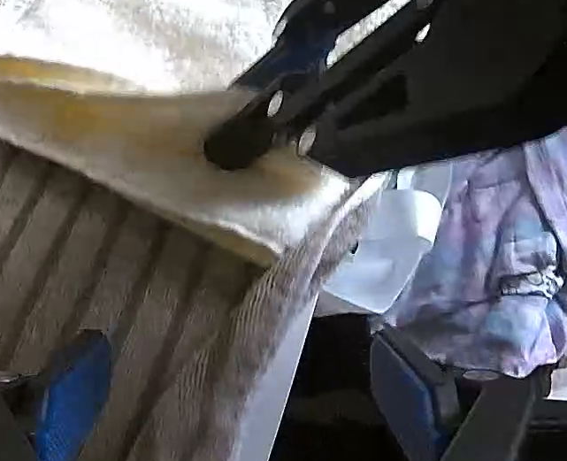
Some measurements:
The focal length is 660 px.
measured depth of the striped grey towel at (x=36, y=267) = 0.23 meters
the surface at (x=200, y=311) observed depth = 0.23 meters
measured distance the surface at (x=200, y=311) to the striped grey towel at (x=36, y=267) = 0.06 meters
